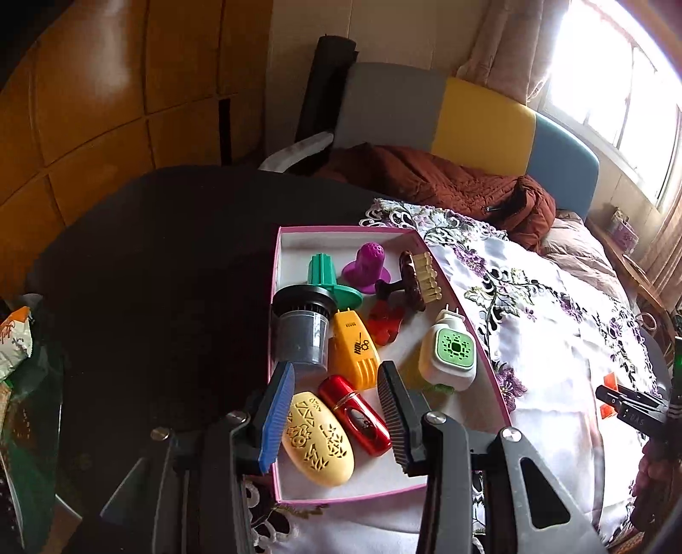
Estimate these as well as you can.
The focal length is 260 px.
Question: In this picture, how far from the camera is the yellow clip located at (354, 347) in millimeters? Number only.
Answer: 205

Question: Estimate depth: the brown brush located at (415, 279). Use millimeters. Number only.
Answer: 242

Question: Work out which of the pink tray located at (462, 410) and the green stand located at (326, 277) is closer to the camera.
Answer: pink tray

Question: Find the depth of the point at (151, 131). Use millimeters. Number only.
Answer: 570

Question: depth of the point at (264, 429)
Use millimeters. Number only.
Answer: 73

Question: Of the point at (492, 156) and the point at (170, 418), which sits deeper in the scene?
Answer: point at (492, 156)

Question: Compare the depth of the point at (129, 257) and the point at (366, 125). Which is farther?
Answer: point at (366, 125)

